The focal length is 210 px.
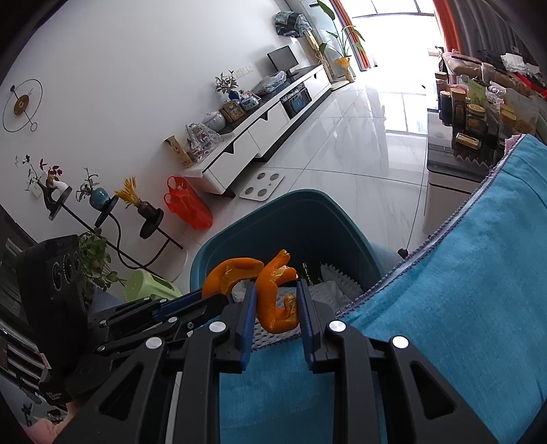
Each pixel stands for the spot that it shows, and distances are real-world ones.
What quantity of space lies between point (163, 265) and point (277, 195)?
1.019 metres

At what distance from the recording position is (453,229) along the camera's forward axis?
0.097 meters

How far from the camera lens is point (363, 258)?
181 millimetres

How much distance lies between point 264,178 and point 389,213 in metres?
0.922

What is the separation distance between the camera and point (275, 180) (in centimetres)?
143.4

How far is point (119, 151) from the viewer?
1072 mm

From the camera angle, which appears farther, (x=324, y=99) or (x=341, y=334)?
(x=324, y=99)

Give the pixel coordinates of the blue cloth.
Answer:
(462, 273)

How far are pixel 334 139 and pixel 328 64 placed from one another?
161.1 cm

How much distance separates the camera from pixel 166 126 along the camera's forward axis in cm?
126.6

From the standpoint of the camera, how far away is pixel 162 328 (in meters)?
0.113

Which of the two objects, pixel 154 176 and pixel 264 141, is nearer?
pixel 154 176

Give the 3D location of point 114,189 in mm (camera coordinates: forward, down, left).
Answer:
(1121, -329, 1118)

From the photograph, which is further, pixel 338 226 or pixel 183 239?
pixel 183 239

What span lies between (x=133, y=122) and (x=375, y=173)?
165.9cm

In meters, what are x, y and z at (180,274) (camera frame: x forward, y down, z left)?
(1.322, 0.262, 0.651)

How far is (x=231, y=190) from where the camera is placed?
160.9 centimetres

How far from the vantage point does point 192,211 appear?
1.360 metres
